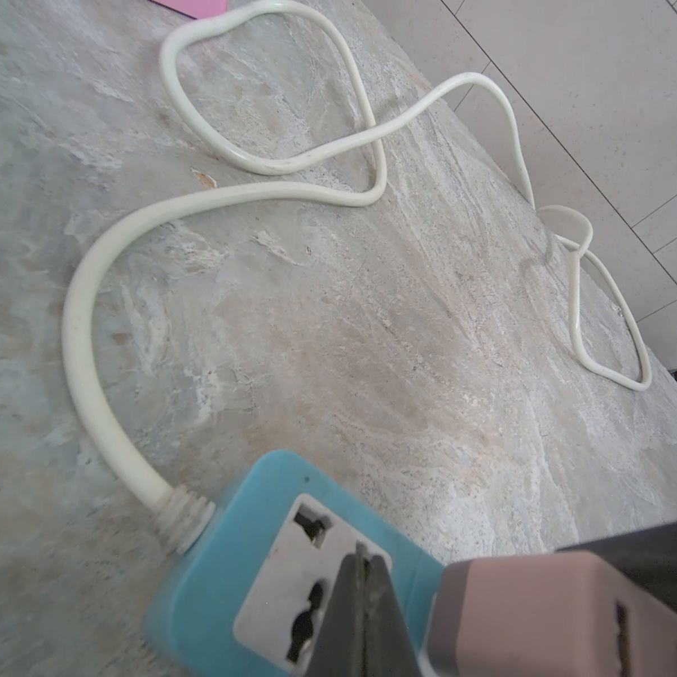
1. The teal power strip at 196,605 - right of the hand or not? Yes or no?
no
